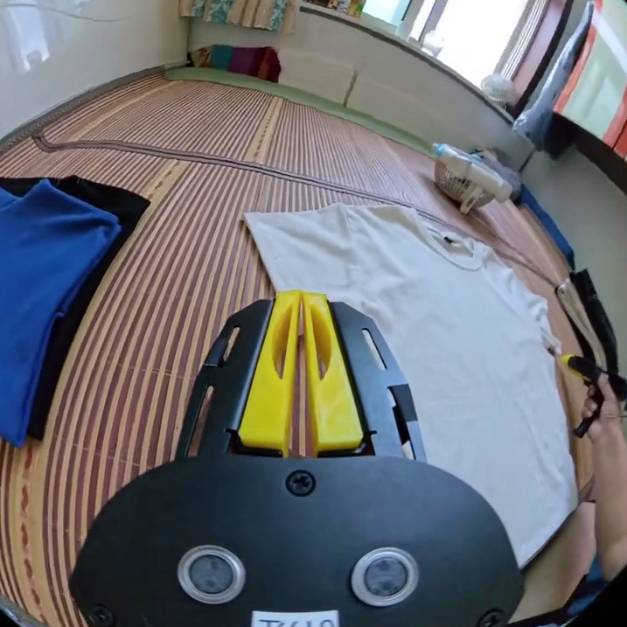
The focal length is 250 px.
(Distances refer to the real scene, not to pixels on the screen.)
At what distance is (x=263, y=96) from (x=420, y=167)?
696 mm

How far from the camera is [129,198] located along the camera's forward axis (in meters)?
0.246

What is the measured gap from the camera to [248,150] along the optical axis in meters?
0.446

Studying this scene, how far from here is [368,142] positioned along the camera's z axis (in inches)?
30.08

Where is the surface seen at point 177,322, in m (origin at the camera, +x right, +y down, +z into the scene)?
(-0.131, 0.010, 0.216)

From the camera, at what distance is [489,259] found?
528 mm

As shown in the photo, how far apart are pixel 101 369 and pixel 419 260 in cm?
45.2

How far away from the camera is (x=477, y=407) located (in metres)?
0.286

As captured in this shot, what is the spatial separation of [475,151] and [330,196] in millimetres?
1593

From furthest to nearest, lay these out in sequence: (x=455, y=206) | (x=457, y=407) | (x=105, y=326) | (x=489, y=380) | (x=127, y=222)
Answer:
1. (x=455, y=206)
2. (x=489, y=380)
3. (x=457, y=407)
4. (x=127, y=222)
5. (x=105, y=326)

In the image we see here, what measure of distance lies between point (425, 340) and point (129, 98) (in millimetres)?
1037

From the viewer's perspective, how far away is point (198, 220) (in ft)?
0.967

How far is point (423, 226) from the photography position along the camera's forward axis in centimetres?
44.4

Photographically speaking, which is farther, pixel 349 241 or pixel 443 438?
pixel 349 241

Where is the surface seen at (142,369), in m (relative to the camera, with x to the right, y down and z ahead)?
(-0.148, 0.052, 0.181)

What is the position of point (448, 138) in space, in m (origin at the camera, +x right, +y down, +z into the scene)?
(0.919, -1.116, 1.241)

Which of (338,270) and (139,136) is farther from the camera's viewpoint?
(139,136)

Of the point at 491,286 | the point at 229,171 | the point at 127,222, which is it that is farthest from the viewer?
the point at 491,286

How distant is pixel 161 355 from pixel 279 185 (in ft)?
1.146

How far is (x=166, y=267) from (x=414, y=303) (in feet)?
1.048

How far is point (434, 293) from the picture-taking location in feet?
1.187

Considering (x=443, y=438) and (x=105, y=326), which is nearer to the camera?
(x=105, y=326)

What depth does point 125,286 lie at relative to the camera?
0.701 feet
